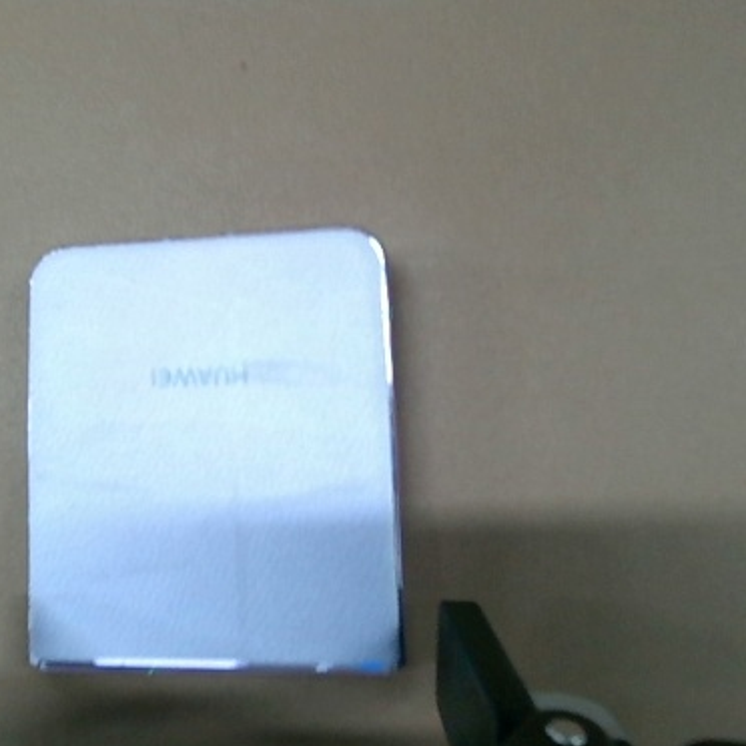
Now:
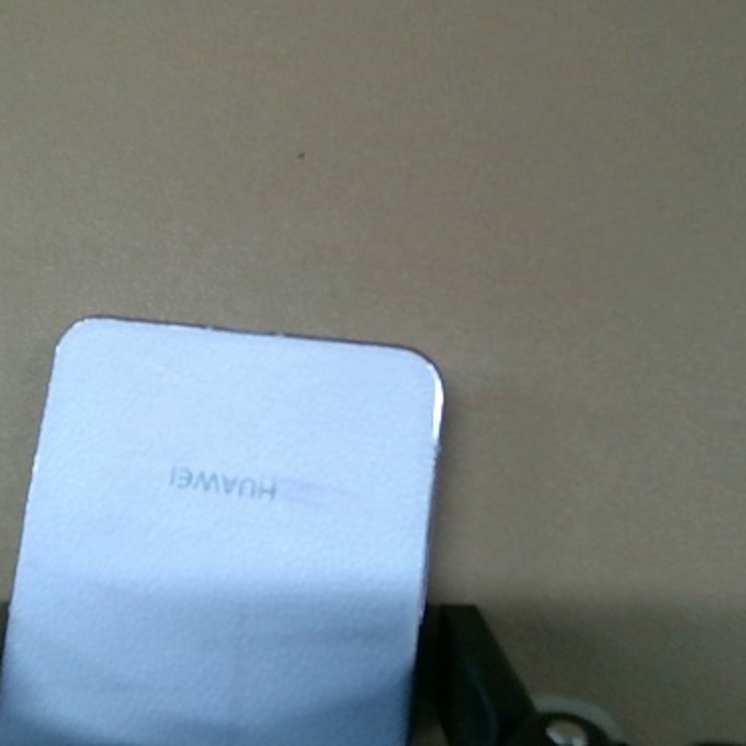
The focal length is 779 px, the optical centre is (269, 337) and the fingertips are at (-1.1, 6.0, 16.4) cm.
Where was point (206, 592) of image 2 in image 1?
[200, 474]
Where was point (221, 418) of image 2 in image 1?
[190, 317]
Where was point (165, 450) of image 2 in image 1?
[143, 355]
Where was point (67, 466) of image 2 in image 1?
[57, 385]
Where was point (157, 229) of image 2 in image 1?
[116, 152]
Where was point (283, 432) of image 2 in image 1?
[247, 321]
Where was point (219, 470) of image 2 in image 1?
[194, 364]
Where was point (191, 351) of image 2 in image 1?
[152, 263]
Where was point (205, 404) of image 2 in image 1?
[174, 307]
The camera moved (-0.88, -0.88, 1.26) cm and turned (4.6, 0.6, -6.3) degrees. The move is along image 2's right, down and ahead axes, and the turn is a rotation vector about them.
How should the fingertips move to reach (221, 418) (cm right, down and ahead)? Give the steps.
In image 1: (190, 317)
Lens distortion: small
With the camera's turn undone = (190, 317) rotated by (-4.6, -0.6, 6.3) degrees = (181, 370)
Parallax in y = 370 - 418 = -48 px
Pixels from centre = 370 - 337 = 33 px
Depth = (focal length · move down - pixels from centre · move ahead) / parallax = (779 · (-0.88) - 33 · 1.26) / (-48) = (-685.52 - 41.58) / (-48) = -727.1 / (-48) = 15.1 cm
Right of the camera = (x - centre x) · depth / focal length = (221 - 269) · 15.1 / 779 = -0.9 cm
Down from the camera = (y - centre y) · depth / focal length = (418 - 337) · 15.1 / 779 = 1.6 cm
Offset = (right, down, depth) - fingertips = (-0.9, 1.6, 15.1) - (-1.1, 6.0, 16.4) = (0.2, -4.4, -1.3) cm
Would the fingertips close on that exact spot? no
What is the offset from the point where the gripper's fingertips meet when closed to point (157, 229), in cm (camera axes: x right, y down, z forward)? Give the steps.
In image 1: (116, 152)
Lens distortion: small
With the camera's turn undone = (116, 152) rotated by (-4.6, -0.6, 6.3) degrees = (128, 201)
Parallax in x = 128 - 157 = -29 px
Pixels from centre = 128 - 269 = -141 px
Depth = (focal length · move right - pixels from centre · move ahead) / parallax = (779 · (-0.88) - (-141) · 1.26) / (-29) = (-685.52 - (-177.66)) / (-29) = -507.86 / (-29) = 17.5 cm
Right of the camera = (x - centre x) · depth / focal length = (157 - 269) · 17.5 / 779 = -2.5 cm
Down from the camera = (y - centre y) · depth / focal length = (229 - 337) · 17.5 / 779 = -2.4 cm
Offset = (right, down, depth) - fingertips = (-2.5, -2.4, 17.5) - (-1.1, 6.0, 16.4) = (-1.4, -8.4, 1.1) cm
Would the fingertips close on that exact spot? no
